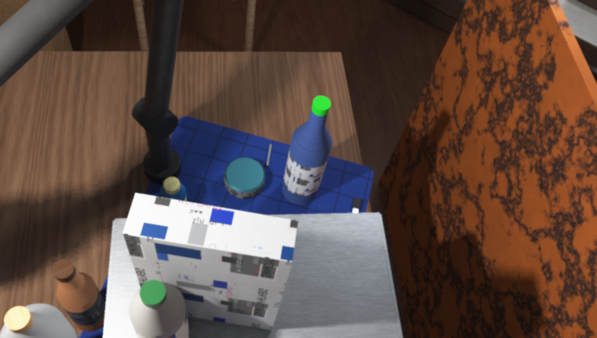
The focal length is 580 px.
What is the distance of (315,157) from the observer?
1053 millimetres

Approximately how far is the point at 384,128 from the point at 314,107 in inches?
50.21

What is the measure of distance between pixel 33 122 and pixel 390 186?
115.1 cm

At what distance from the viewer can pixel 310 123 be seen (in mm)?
1012

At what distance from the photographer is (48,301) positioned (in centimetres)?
104.7

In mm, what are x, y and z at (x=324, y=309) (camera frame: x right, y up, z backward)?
(41, -219, -900)

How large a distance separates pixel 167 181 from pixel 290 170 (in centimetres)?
23.3

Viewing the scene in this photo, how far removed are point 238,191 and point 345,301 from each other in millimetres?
367

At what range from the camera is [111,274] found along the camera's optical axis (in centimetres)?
88.6

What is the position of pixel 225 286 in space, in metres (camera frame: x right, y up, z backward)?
(-0.093, -0.150, -0.736)

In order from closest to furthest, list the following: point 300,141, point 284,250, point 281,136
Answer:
point 284,250 < point 300,141 < point 281,136

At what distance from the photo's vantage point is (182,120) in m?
1.28

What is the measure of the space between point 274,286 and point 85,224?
57.1 cm

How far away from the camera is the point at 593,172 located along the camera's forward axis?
93.3 cm

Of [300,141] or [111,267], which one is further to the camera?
[300,141]

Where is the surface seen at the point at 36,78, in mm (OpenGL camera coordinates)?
(-585, 203, -1293)

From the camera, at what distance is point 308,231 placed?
0.97 meters

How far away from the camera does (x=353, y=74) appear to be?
2.33 metres

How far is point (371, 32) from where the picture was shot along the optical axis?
2.46 meters

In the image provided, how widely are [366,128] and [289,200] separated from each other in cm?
105.2

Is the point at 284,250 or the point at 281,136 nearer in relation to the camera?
the point at 284,250

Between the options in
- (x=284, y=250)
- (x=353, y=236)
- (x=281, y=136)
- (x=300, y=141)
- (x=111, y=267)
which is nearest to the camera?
(x=284, y=250)

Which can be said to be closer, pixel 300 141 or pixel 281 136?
pixel 300 141
